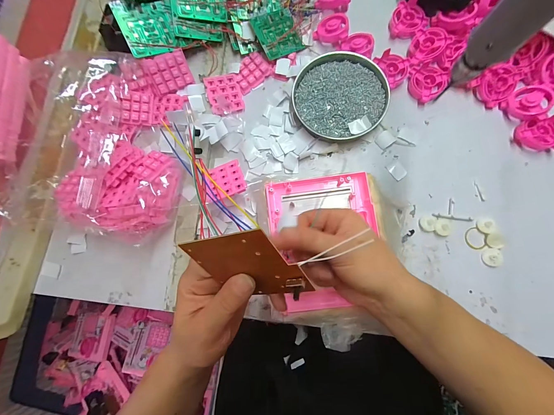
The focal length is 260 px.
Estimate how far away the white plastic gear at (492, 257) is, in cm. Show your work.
Endpoints: (481, 257), (503, 257)
Actual size ~ 2.9 cm
Apparent size = 503 - 481 = 22 px
Distance = focal length * actual size / apparent size = 260 * 2.9 / 22 = 34.3 cm
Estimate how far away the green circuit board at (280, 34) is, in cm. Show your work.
Endpoints: (265, 12), (284, 56)
Actual size ~ 7.5 cm
Apparent size = sqrt((284 - 265)**2 + (56 - 12)**2) = 48 px
Distance = focal length * actual size / apparent size = 260 * 7.5 / 48 = 40.6 cm
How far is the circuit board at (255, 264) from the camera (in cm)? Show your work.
Endpoints: (178, 245), (313, 289)
Actual size ~ 10.0 cm
Apparent size = sqrt((313 - 178)**2 + (289 - 245)**2) = 142 px
Distance = focal length * actual size / apparent size = 260 * 10.0 / 142 = 18.3 cm
